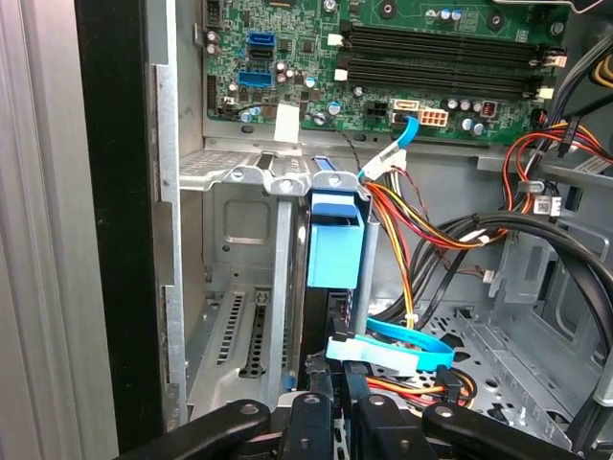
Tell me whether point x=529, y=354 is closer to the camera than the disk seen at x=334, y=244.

no

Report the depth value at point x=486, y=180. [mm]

Looks like 302 mm.

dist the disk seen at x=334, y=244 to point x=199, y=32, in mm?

~179 mm

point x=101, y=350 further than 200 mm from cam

yes

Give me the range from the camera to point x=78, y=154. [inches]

It's roughly 11.3 in from the lens.

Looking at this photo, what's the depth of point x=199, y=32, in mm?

The camera is 240 mm from point x=199, y=32.

